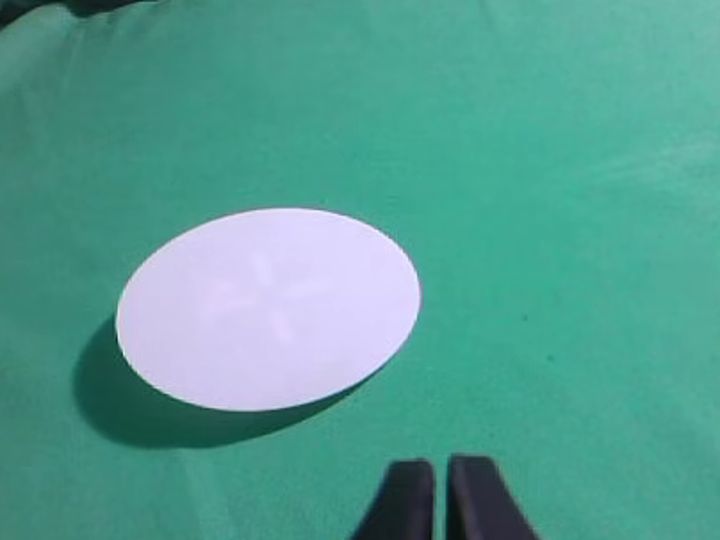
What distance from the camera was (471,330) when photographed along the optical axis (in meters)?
0.330

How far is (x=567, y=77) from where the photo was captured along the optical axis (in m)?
0.470

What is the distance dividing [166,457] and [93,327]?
0.091 meters

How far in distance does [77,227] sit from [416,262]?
180mm

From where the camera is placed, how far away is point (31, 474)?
1.043 feet

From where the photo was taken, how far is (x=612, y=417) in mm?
283

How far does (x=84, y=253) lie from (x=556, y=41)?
285mm

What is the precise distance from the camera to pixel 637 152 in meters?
0.401

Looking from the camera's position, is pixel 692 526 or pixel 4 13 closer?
pixel 692 526

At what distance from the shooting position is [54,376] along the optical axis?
0.358m

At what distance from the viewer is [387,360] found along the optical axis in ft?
1.062

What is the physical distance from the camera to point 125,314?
1.171ft

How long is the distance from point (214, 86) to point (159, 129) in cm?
5.3

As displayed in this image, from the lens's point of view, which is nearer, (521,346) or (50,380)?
(521,346)

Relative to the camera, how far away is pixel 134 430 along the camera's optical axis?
1.067ft

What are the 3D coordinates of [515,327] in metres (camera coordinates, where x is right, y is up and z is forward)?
(0.059, -0.022, 0.327)

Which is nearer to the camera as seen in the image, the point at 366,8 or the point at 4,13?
the point at 366,8

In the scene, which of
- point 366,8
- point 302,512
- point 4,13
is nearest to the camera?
point 302,512

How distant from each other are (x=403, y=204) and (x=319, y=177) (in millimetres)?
54

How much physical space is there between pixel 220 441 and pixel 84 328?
10.1cm

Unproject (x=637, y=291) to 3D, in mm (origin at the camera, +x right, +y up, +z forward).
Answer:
(106, -8, 327)

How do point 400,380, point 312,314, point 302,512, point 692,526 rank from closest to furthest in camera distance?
1. point 692,526
2. point 302,512
3. point 400,380
4. point 312,314

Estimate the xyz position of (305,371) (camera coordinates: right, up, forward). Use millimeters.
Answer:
(-20, -37, 324)
